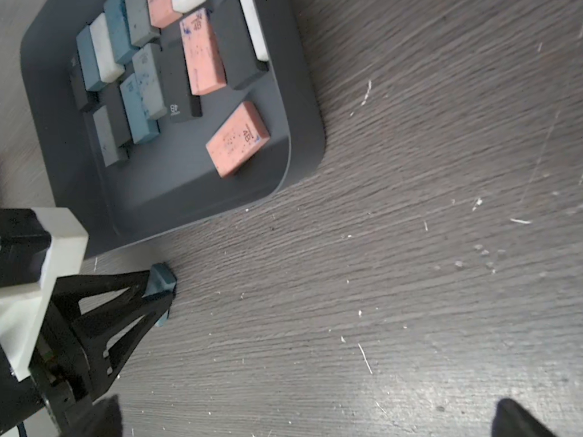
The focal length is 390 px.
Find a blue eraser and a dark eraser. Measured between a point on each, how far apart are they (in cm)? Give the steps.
Blue eraser: pixel (112, 7), depth ≈ 29.8 cm
Dark eraser: pixel (246, 69), depth ≈ 22.8 cm
Difference across the image ≈ 13.4 cm
Depth difference = 29.8 - 22.8 = 7.0 cm
Distance = sqrt(difference across the image^2 + depth difference^2) = sqrt(13.4^2 + 7.0^2) = 15.1 cm
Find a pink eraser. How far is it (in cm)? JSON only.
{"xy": [238, 138], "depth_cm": 23.9}
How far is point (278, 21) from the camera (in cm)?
19.6
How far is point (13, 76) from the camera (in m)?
0.460
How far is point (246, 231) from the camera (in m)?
0.264
